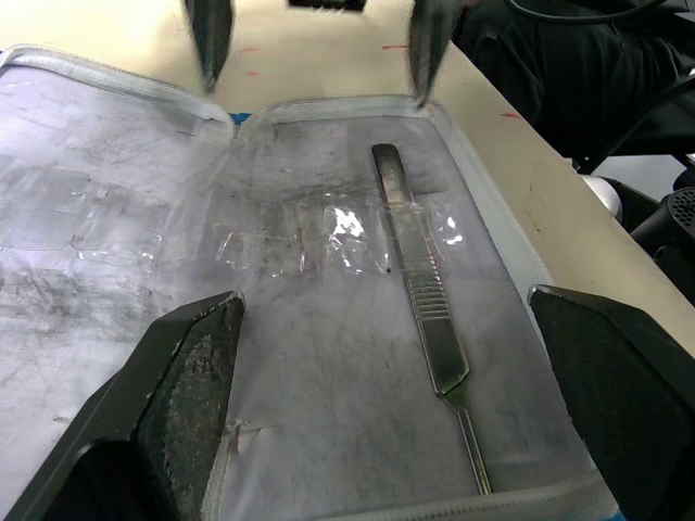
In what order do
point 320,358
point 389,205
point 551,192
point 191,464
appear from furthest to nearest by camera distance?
point 551,192
point 389,205
point 320,358
point 191,464

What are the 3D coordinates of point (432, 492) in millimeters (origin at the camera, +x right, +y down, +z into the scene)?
(15, 41, 75)

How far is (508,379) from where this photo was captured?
0.297 feet

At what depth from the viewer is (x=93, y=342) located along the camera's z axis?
88 millimetres

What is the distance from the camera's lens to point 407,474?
0.077 meters

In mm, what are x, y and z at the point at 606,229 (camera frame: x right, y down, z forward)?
(84, -10, 139)

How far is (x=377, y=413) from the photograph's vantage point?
85 mm

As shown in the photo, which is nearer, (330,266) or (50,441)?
(50,441)

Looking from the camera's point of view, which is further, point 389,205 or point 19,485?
point 389,205

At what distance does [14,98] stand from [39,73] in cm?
1.6

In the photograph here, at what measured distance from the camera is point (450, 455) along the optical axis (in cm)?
7.9

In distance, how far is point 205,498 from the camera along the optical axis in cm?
7.3

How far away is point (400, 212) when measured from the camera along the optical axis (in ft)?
0.417

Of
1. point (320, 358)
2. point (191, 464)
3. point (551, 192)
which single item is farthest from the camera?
point (551, 192)

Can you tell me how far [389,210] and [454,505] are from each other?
0.079 meters

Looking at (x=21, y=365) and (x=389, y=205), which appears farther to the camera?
(x=389, y=205)

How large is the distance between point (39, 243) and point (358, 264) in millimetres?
79

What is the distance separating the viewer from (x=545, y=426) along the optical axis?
84 millimetres

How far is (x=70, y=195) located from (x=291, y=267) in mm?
67

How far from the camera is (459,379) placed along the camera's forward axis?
9.0cm

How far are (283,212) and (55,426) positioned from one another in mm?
74

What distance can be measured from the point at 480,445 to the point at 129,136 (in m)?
0.144

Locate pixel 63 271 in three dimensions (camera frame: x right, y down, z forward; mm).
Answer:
(-66, 3, 98)
